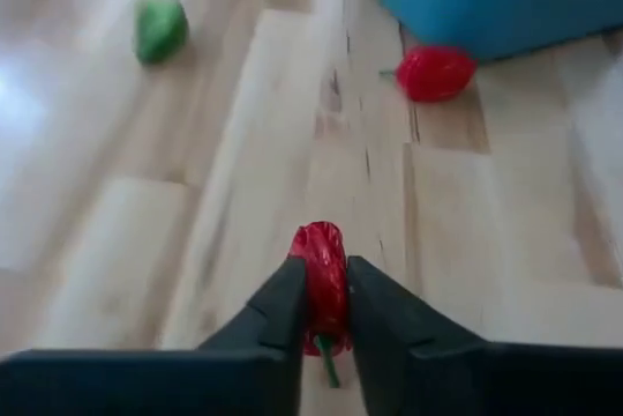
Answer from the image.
Prompt: Is the pixel column number of the red pepper near (x=435, y=71) lower than that of the image's centre column?
Response: no

Prompt: Asked to hand over the right-hand one of the two as seen in the picture, which would you give, the green pepper near (x=160, y=35) or the red pepper near (x=435, y=71)?
Response: the red pepper

Prompt: If you stood in front of the camera looking at it, would the green pepper near (x=160, y=35) be on your left?
Response: no

